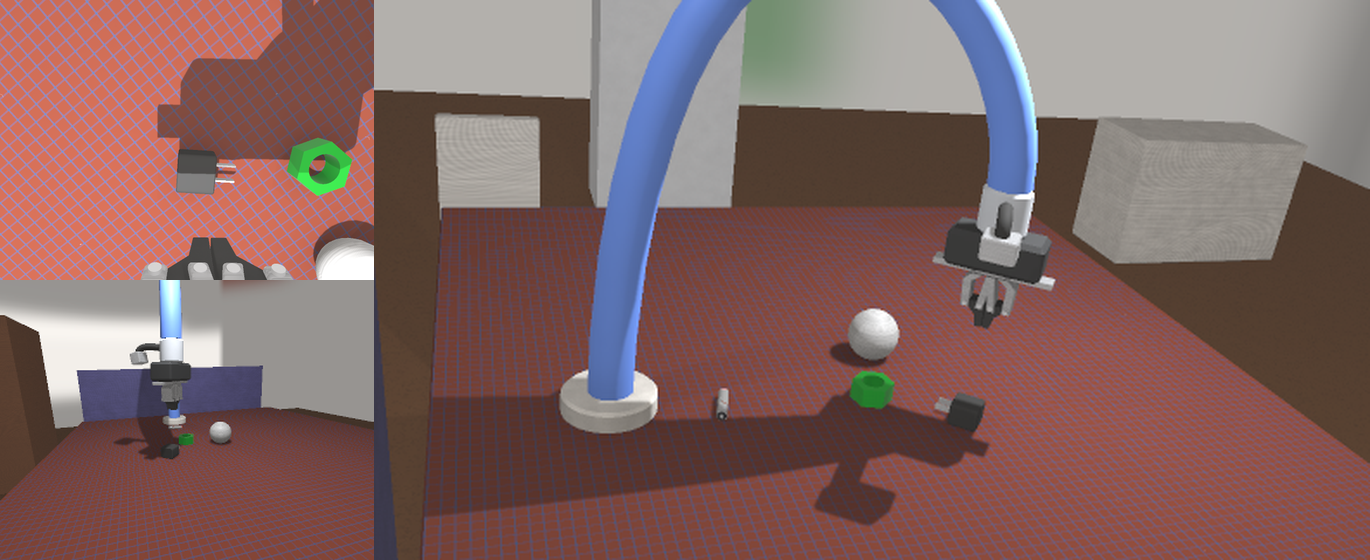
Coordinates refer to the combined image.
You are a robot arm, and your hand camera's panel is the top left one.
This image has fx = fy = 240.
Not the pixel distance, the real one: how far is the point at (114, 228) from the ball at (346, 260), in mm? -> 189 millimetres
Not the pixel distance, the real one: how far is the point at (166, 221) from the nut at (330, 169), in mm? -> 147 millimetres
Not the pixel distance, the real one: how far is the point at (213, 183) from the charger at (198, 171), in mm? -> 15 millimetres
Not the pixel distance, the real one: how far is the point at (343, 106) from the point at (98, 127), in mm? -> 206 millimetres
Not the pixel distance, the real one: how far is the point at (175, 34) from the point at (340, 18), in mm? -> 130 millimetres
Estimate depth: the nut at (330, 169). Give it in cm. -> 20.0 centimetres
